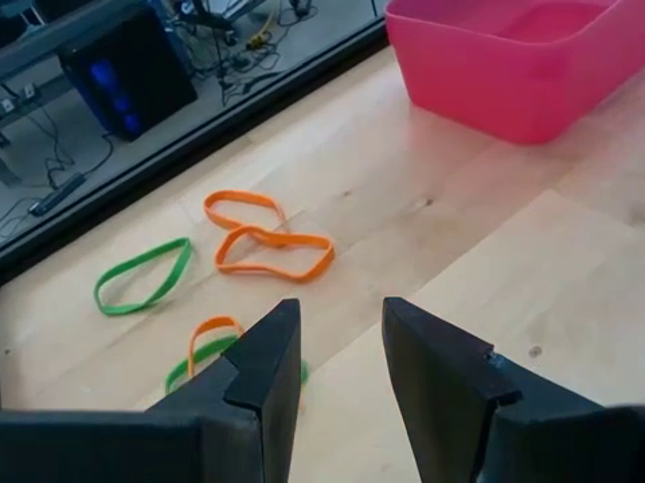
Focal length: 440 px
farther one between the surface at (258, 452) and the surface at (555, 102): the surface at (555, 102)
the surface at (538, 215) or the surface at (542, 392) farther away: the surface at (538, 215)
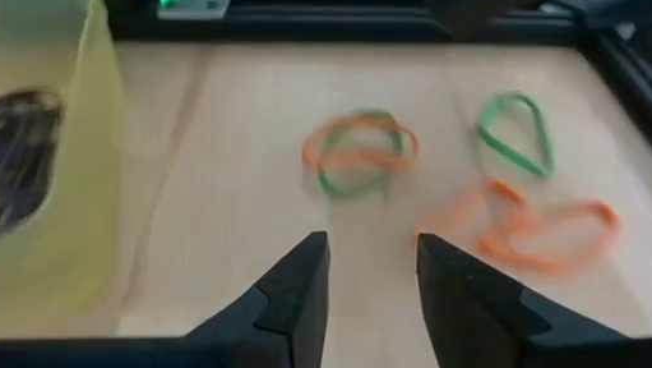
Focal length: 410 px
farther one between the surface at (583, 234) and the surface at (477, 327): the surface at (583, 234)
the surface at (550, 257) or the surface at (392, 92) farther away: the surface at (392, 92)
